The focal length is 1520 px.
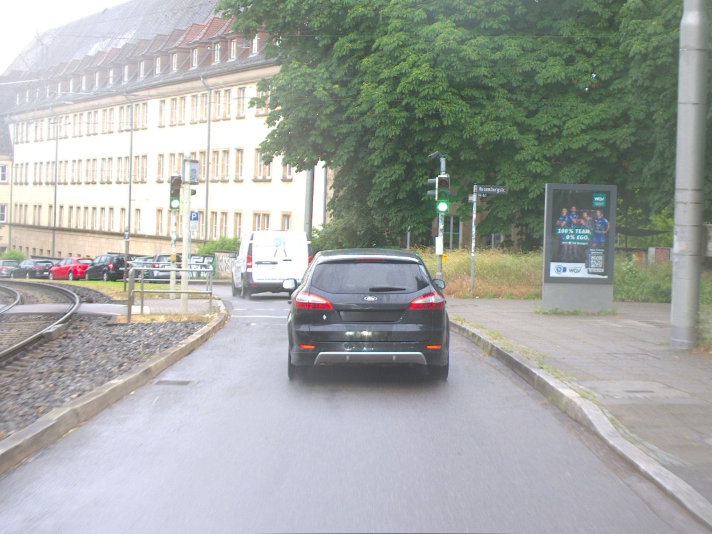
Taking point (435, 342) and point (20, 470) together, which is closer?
point (20, 470)

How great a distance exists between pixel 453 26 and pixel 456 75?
1.64 metres

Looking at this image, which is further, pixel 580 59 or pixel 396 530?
pixel 580 59

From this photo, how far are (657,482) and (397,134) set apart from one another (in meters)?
42.3

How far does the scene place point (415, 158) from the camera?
5140 centimetres

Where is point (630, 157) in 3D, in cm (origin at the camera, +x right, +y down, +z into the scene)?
(895, -355, 4957)

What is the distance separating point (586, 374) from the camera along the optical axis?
15.7 m

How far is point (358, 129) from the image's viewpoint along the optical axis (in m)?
54.8

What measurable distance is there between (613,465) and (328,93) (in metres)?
45.0

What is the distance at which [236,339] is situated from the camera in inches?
892

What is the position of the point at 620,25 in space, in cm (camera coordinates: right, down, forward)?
(891, -807, 5122)

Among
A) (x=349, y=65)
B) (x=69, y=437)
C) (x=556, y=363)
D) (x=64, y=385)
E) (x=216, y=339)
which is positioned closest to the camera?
(x=69, y=437)

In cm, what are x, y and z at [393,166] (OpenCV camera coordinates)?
(129, -343, 5235)

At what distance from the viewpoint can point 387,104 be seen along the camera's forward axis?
50.5 m

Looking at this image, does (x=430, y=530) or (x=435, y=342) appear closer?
(x=430, y=530)

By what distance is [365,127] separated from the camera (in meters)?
54.6

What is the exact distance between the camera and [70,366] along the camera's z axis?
671 inches

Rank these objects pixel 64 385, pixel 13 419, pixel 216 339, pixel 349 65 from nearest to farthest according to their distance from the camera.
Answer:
1. pixel 13 419
2. pixel 64 385
3. pixel 216 339
4. pixel 349 65

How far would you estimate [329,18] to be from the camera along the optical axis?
55.5 meters

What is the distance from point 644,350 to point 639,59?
33.2 metres

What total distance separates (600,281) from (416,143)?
71.6 ft

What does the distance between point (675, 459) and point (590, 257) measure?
65.0 feet

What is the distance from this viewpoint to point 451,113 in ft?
162
